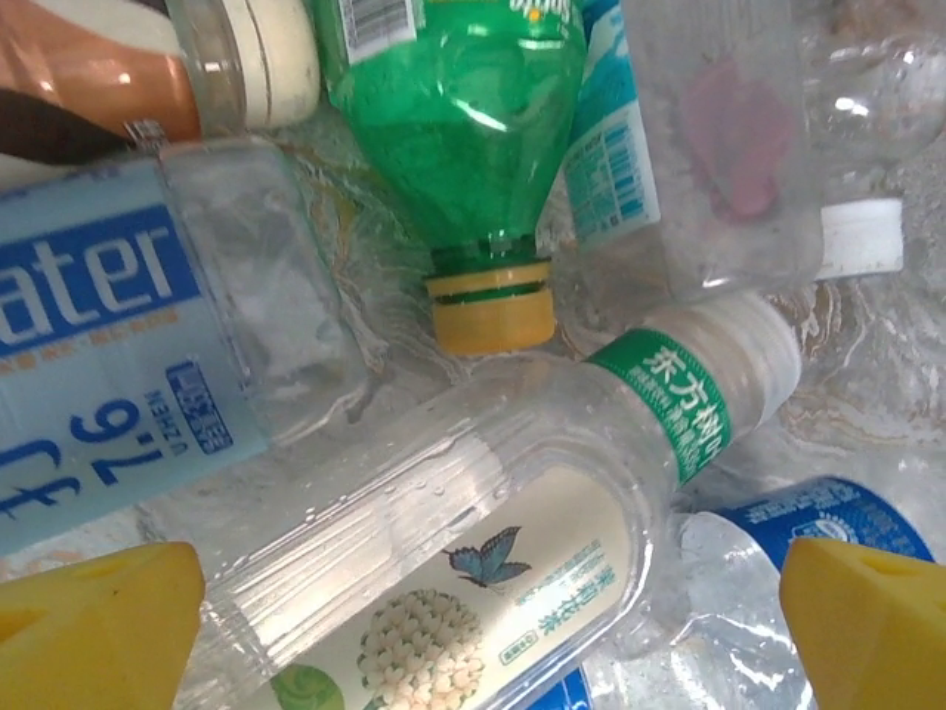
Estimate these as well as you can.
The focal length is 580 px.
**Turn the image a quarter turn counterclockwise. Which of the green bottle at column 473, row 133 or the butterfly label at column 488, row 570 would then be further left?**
The green bottle.

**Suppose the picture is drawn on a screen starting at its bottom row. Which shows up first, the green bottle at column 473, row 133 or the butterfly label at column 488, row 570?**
The butterfly label.

